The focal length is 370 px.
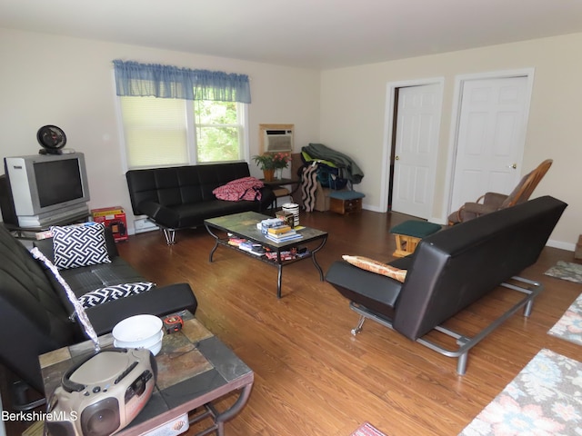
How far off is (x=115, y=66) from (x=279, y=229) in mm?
2930

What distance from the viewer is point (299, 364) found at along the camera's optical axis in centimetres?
215

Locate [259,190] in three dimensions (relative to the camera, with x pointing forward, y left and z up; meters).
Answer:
(5.09, 0.44, 0.39)

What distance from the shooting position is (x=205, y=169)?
16.7 ft

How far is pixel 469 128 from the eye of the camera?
4.78 m

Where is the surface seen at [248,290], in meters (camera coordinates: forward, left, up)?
(3.13, 0.36, -0.62)

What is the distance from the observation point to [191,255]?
13.0 feet

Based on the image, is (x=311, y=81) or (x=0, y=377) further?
(x=311, y=81)

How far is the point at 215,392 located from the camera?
124 cm

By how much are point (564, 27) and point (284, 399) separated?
422cm

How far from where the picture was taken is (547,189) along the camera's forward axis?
4164 millimetres

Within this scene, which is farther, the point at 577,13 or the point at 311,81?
the point at 311,81

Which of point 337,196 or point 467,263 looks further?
point 337,196

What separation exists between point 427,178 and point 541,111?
163 centimetres

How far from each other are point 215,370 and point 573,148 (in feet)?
14.5

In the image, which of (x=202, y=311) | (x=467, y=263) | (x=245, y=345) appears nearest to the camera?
(x=467, y=263)

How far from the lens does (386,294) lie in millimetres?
2004

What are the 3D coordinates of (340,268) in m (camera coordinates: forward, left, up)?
(2.23, -0.30, -0.31)

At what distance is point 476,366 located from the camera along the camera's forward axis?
212 centimetres

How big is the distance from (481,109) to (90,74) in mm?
4727

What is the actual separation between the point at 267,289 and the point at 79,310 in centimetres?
192

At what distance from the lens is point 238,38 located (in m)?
4.05

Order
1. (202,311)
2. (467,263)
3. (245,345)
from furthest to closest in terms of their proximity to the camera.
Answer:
(202,311), (245,345), (467,263)
